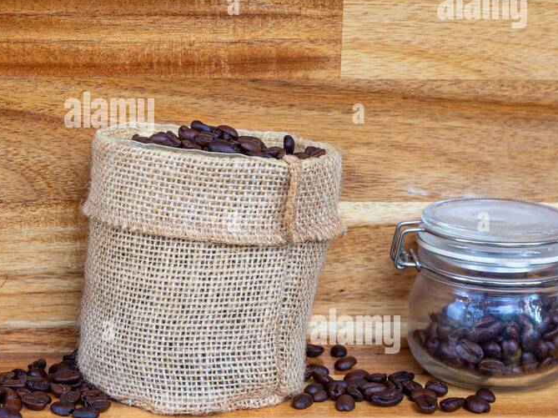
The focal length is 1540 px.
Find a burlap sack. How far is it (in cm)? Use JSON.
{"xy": [203, 271], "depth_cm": 61.4}
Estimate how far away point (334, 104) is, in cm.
68.5
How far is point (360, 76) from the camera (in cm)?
68.4
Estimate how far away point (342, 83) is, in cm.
68.4
